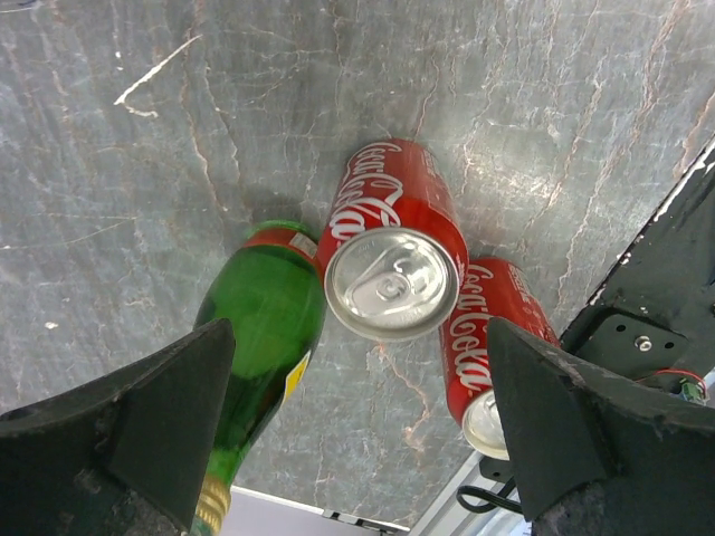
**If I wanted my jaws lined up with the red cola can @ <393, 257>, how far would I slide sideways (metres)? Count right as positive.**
+0.014

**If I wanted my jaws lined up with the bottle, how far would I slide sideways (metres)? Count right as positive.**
-0.047

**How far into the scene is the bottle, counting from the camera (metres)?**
0.224

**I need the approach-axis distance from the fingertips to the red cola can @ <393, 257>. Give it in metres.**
0.030

